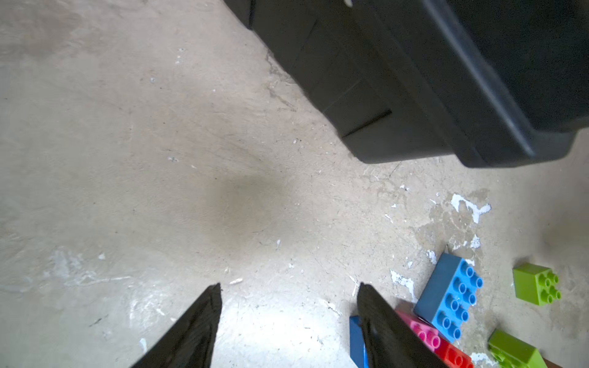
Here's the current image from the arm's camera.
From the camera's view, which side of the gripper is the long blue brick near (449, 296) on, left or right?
Right
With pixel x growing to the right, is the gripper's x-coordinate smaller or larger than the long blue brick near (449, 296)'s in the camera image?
Smaller
